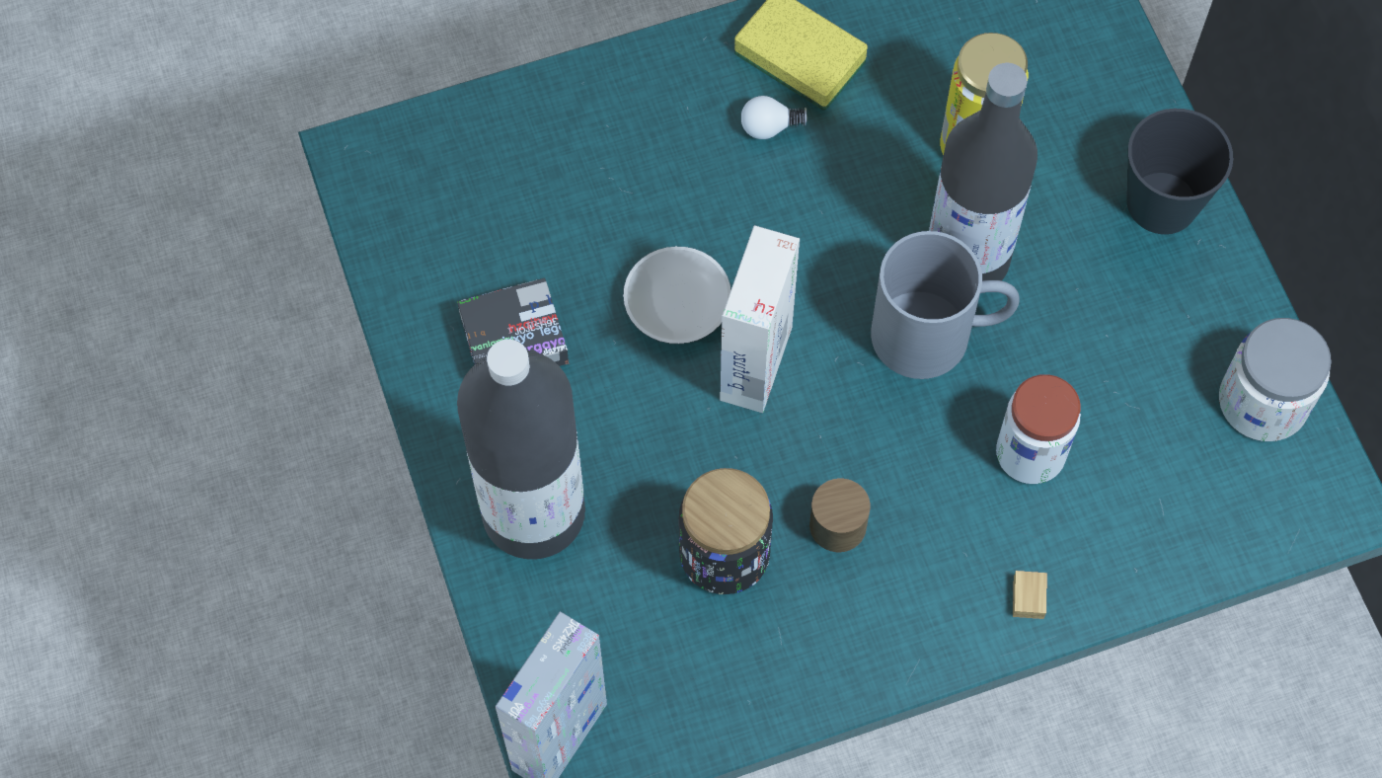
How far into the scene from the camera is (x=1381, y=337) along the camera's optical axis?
2466 mm

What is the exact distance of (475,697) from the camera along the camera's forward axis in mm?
2690

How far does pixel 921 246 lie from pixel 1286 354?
1.035 feet

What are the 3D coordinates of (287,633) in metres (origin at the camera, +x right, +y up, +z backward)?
(-0.452, -0.274, -2.721)

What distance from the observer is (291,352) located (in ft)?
9.385

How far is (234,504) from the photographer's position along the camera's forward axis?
2784 millimetres

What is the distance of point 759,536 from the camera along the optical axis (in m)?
1.938

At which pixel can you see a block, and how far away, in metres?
[1030, 594], 2.010 metres

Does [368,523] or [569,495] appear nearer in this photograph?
[569,495]

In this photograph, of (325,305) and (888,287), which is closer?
(888,287)

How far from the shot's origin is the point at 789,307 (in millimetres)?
2050

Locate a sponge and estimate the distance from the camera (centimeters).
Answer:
(801, 50), 220.7 centimeters

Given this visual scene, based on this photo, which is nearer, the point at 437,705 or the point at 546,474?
the point at 546,474

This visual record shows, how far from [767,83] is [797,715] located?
599mm

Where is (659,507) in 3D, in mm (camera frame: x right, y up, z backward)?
(-26, -101, -2058)

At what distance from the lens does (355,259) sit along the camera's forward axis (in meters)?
2.154

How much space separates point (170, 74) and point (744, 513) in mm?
1368

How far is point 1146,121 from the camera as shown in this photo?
2108 mm

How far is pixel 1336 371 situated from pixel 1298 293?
9.7cm
